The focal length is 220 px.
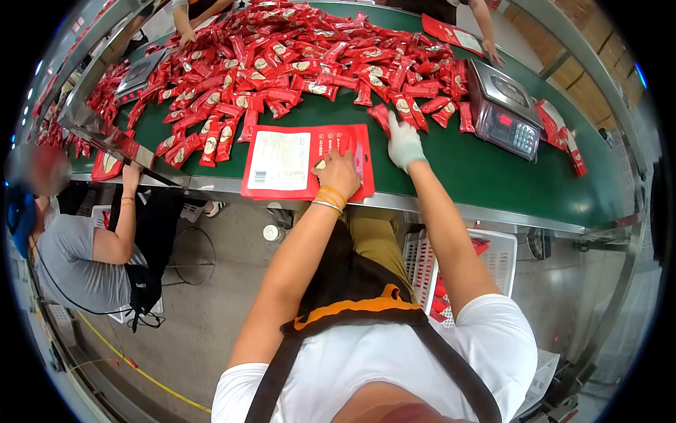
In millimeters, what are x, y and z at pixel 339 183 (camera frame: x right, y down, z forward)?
(5, -55, 423)

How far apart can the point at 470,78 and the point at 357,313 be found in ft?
2.641

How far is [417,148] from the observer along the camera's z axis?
0.467 meters

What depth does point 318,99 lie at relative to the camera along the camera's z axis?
57.9cm

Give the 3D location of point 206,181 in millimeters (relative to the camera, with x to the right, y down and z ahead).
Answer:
(-358, -83, 513)

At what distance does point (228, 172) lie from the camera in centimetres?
52.5

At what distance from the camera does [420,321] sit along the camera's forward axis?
0.249 metres

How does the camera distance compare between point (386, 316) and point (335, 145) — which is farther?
point (335, 145)

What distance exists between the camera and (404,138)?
468 millimetres

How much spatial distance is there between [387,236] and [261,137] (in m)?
0.445

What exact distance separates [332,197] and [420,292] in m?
0.650

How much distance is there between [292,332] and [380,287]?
0.266 metres

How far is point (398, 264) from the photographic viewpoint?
568 mm

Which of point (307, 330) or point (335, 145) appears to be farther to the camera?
point (335, 145)

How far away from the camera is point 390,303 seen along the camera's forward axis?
31.2 cm

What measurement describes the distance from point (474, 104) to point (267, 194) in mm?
700

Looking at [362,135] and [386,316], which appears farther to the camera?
[362,135]

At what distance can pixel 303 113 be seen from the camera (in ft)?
1.867

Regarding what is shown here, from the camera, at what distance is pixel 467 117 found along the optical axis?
550 mm

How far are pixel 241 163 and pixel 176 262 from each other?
1.057m

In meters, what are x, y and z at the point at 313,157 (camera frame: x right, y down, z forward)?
(-0.060, -0.136, 0.535)
